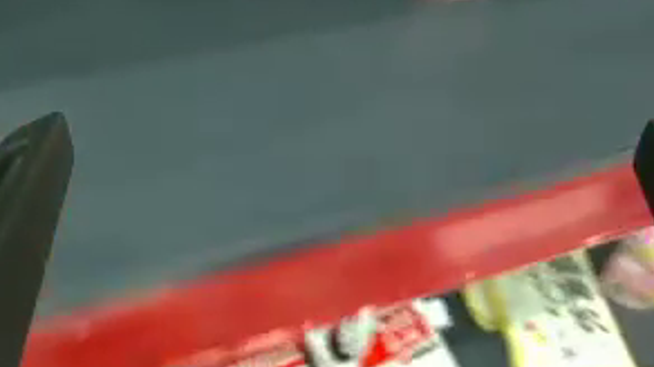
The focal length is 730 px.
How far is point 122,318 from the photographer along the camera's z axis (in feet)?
0.957

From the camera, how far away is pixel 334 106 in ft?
1.219

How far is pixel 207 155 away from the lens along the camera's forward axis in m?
0.342

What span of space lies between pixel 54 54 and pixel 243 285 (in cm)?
17.6

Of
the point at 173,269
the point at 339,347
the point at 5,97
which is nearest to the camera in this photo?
the point at 173,269

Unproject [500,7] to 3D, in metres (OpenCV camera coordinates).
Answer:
(0.103, -0.105, 0.438)

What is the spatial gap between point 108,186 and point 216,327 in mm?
81

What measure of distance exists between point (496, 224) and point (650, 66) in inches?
5.85

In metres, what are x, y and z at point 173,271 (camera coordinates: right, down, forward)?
(-0.064, 0.037, 0.299)

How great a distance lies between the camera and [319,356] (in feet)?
2.197

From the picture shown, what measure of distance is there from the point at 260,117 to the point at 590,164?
0.162m

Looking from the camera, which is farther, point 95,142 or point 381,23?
point 381,23

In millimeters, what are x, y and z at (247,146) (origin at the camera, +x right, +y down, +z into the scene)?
(-39, -17, 349)

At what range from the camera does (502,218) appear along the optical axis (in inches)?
13.46

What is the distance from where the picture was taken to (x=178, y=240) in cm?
30.9

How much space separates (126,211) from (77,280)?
39 millimetres

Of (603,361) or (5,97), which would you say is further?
(603,361)

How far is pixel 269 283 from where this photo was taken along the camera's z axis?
0.308 metres

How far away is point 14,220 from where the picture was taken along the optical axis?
0.327 feet

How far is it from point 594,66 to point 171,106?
0.232 meters

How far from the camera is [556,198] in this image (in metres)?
0.350

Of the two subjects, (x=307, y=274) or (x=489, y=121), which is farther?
(x=489, y=121)

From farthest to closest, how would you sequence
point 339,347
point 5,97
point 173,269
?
point 339,347
point 5,97
point 173,269
